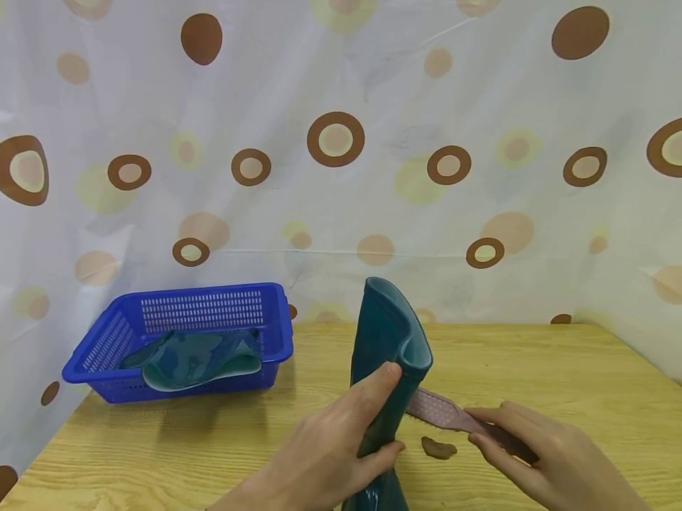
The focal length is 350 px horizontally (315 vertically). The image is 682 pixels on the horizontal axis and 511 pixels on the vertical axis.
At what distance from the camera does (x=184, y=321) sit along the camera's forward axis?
2.389ft

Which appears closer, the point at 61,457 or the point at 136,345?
the point at 61,457

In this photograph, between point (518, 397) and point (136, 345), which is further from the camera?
point (136, 345)

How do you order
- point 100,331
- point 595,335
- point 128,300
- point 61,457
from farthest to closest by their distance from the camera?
1. point 595,335
2. point 128,300
3. point 100,331
4. point 61,457

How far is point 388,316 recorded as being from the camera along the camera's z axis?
1.276ft

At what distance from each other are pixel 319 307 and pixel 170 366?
37.6 centimetres

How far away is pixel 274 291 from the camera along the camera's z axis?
713 millimetres

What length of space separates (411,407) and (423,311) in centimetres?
42.5

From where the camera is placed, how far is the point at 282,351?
1.797 feet

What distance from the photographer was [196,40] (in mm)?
512

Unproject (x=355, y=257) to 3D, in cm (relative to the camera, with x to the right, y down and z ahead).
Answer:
(2.8, 0.4, 72.9)

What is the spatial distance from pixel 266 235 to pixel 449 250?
1.198 feet

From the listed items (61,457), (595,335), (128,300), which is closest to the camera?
(61,457)

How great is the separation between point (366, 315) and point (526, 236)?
445 millimetres

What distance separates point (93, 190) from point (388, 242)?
21.51 inches

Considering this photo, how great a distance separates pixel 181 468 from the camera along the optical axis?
45.4 cm

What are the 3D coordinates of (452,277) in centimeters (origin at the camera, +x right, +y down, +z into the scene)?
(22.4, 5.0, 74.9)

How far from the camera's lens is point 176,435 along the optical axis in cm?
49.8

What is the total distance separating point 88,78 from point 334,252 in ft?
1.704

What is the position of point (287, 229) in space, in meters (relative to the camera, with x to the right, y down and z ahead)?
(-0.108, -0.058, 0.698)

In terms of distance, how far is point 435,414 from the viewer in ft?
1.214

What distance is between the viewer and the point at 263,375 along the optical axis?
0.573m

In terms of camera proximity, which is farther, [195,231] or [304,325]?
[304,325]
